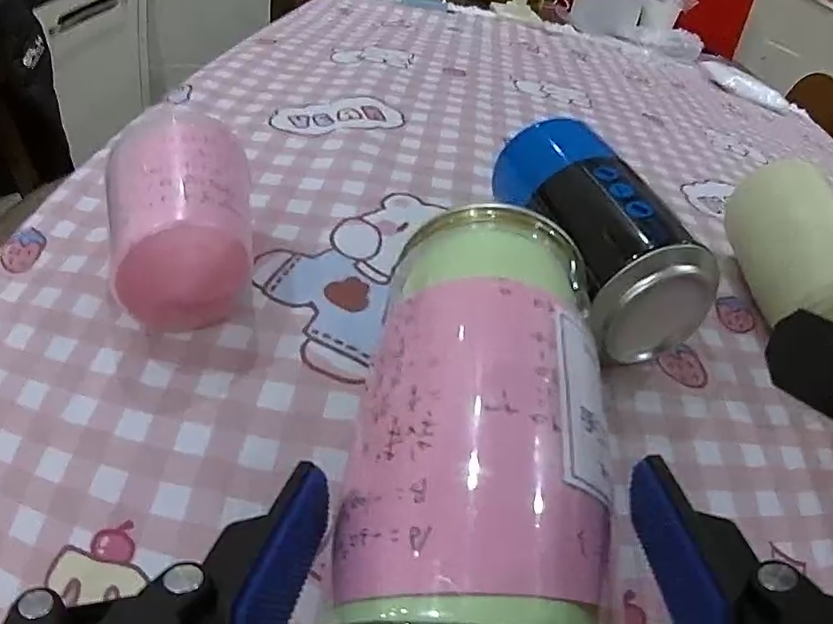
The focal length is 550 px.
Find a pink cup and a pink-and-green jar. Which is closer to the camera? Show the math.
Pink cup: pixel (179, 223), depth: about 16.4 cm
Pink-and-green jar: pixel (480, 445), depth: about 10.9 cm
Comparison: 10.9 < 16.4
Closer: pink-and-green jar
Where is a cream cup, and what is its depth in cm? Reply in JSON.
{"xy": [799, 245], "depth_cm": 23.9}
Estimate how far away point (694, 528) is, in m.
0.088
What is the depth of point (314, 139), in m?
0.325
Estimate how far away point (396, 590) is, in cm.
8.9
